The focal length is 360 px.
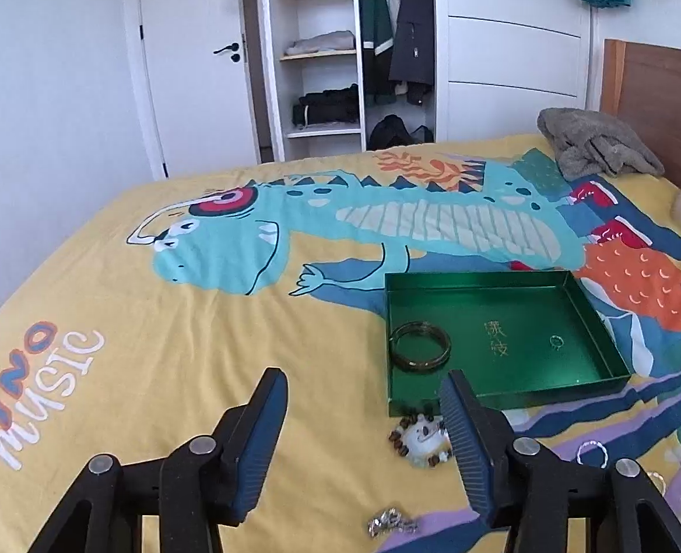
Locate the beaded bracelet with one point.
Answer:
(423, 439)

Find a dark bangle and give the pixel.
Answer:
[420,345]

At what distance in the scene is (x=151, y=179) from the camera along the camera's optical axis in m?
2.292

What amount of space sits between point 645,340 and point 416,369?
0.339 metres

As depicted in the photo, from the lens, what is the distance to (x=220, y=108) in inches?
73.20

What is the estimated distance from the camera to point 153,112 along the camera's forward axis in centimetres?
202.5

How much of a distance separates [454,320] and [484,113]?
1276mm

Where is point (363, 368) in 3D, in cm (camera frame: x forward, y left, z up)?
(42.1, -2.7, -11.1)

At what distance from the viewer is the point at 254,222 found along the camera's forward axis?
768 millimetres

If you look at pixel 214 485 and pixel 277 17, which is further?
pixel 277 17

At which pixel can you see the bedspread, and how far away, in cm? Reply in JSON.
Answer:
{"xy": [134, 409], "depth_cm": 38.3}

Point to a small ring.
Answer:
(555, 342)

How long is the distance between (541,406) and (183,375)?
0.443 meters

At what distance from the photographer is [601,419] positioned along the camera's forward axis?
30.7 cm

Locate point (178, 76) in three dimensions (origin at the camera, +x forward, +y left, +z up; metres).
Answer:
(1.809, 1.019, 1.235)

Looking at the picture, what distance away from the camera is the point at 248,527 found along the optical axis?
27.0 cm

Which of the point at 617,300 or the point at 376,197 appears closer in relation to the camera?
the point at 617,300

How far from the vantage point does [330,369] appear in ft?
1.394

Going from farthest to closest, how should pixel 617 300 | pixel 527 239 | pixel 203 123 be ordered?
1. pixel 203 123
2. pixel 527 239
3. pixel 617 300

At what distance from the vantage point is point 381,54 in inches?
53.62

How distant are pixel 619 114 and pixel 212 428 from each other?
157.0 cm

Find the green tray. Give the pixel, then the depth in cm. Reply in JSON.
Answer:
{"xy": [521, 351], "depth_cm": 41.1}
